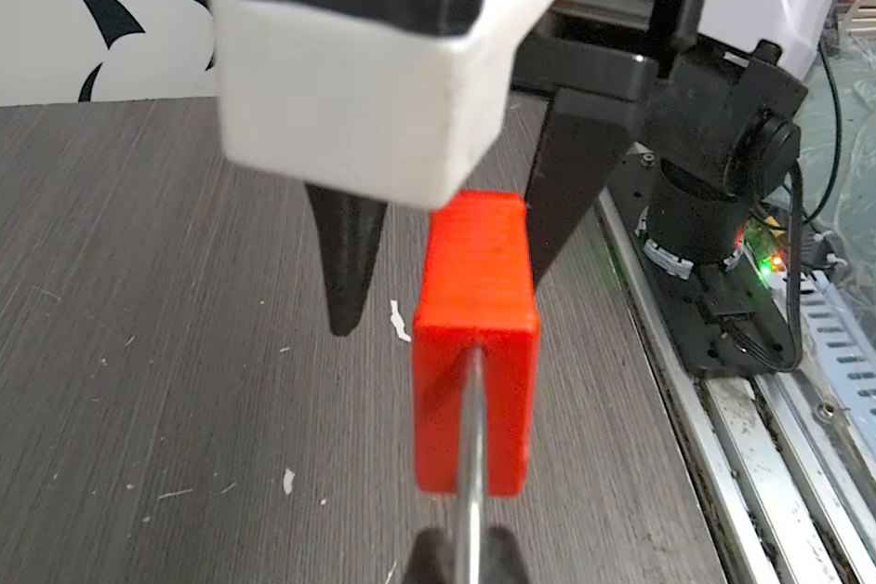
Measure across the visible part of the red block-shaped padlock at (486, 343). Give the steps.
Physical size ~ 2.0 cm
Edge pixels: (413, 340), (537, 346)
Size in the image = sqrt((537 - 413)**2 + (346 - 340)**2) = 124 px
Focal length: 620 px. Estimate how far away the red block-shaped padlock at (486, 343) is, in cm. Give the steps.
Depth = focal length * physical size / size in the image = 620 * 2.0 / 124 = 10.0 cm
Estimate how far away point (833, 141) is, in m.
0.54
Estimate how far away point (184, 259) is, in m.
0.44
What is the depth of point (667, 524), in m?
0.31
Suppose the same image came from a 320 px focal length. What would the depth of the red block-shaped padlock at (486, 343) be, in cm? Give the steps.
Depth = focal length * physical size / size in the image = 320 * 2.0 / 124 = 5.2 cm
